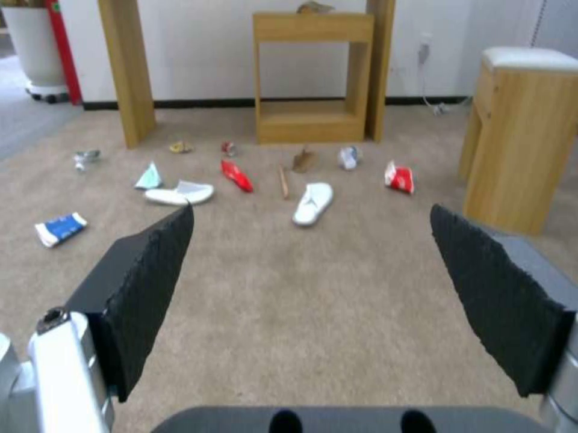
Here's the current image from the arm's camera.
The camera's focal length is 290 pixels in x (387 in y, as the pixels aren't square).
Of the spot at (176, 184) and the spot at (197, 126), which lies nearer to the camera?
the spot at (176, 184)

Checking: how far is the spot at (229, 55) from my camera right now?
1.98 meters

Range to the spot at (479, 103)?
1.05 meters

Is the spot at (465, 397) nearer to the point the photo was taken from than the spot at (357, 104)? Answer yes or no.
yes

